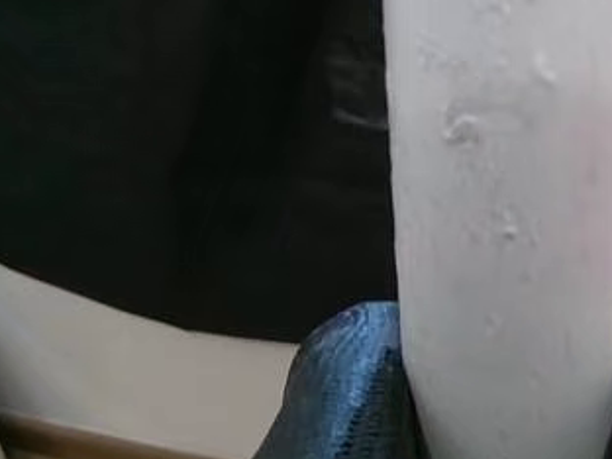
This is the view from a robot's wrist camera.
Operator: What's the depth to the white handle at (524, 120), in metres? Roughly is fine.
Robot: 0.06
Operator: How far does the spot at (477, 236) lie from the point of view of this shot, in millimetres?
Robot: 62
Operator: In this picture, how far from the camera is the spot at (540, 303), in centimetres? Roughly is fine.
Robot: 6
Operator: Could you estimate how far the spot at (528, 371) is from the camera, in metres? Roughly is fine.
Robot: 0.06
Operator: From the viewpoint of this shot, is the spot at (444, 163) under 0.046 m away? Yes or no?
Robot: No.
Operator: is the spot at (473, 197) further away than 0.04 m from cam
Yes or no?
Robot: Yes.
